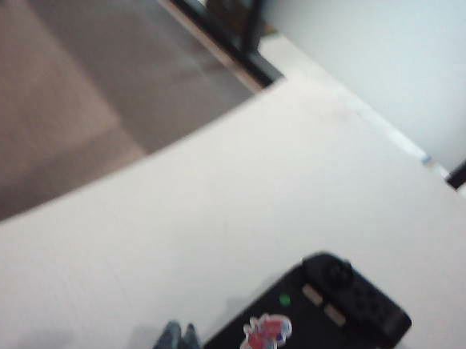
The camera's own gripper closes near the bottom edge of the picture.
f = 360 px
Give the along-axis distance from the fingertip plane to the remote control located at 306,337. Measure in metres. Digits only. 0.156
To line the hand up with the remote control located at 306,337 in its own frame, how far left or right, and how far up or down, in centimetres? 8.7 right; 18.7 down
